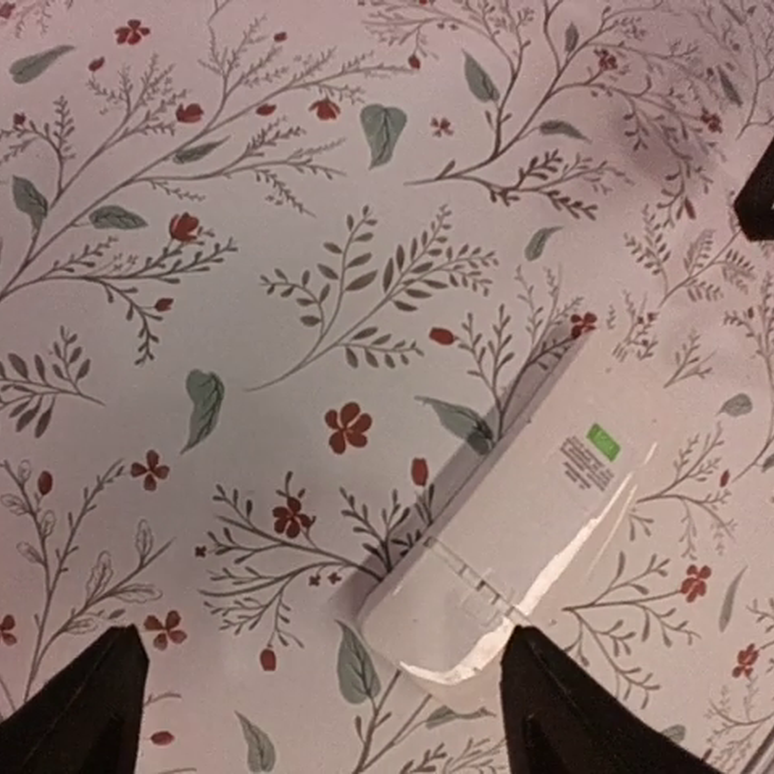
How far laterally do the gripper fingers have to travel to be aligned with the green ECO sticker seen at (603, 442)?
right: 9.9 centimeters
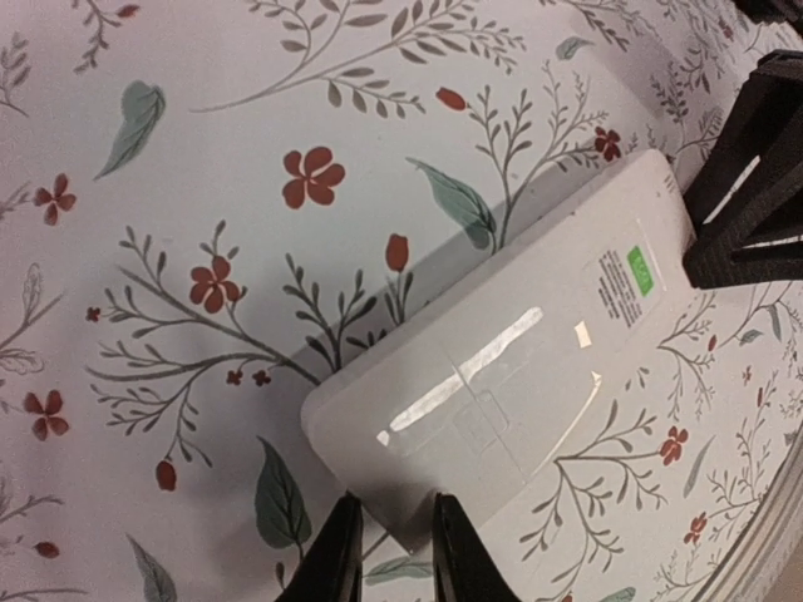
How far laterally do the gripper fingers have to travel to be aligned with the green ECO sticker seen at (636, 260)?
right: 7.0 centimeters
